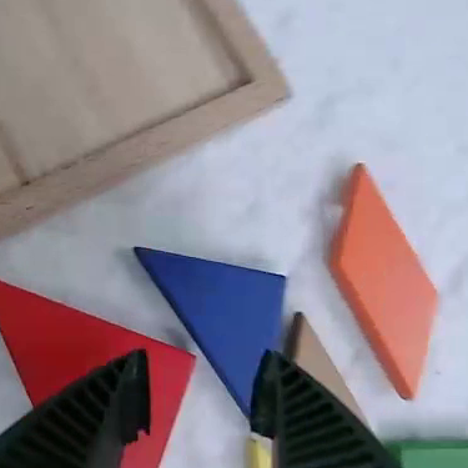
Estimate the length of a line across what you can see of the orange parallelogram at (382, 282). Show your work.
True size ≈ 2.8 cm
Opposite edges: (347, 302), (421, 261)
Size in pixels = sqrt((421 - 347)^2 + (302 - 261)^2) = 85 px
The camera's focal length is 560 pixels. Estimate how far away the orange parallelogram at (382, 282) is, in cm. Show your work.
Distance = focal length * true size / size in pixels = 560 * 2.8 / 85 = 18.4 cm
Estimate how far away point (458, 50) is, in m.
0.201
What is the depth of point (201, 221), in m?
0.180
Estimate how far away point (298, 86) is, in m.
0.190
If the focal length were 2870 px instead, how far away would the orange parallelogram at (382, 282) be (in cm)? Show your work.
Distance = focal length * true size / size in pixels = 2870 * 2.8 / 85 = 94.5 cm
